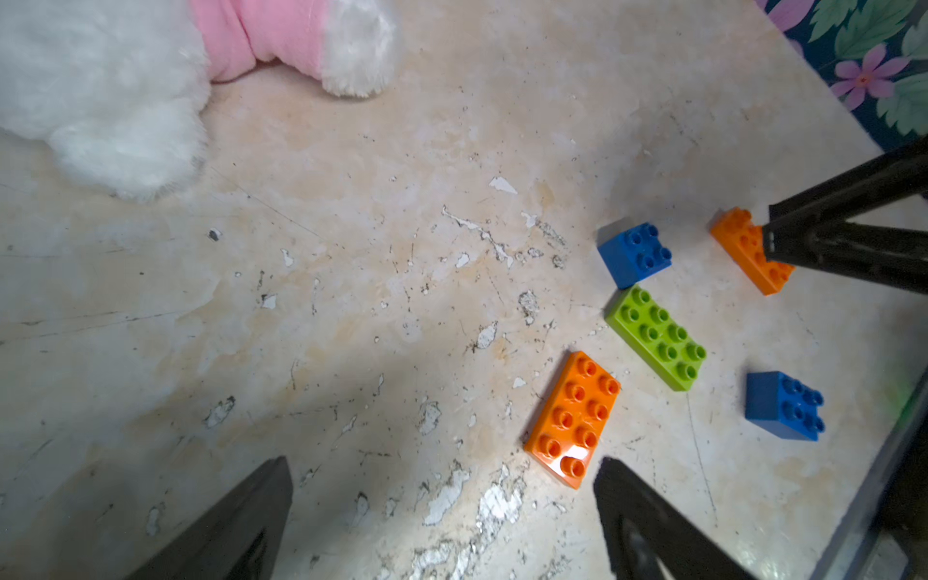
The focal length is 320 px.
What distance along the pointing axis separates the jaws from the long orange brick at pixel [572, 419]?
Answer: Along where the gripper points, the separation between its tips and the long orange brick at pixel [572, 419] is 6.7 centimeters.
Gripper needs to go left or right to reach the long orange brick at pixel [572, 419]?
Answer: With the gripper as reference, the long orange brick at pixel [572, 419] sits to the right.
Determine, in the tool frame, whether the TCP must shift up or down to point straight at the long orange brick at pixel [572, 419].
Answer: For pointing at the long orange brick at pixel [572, 419], the required vertical shift in the gripper frame is down.
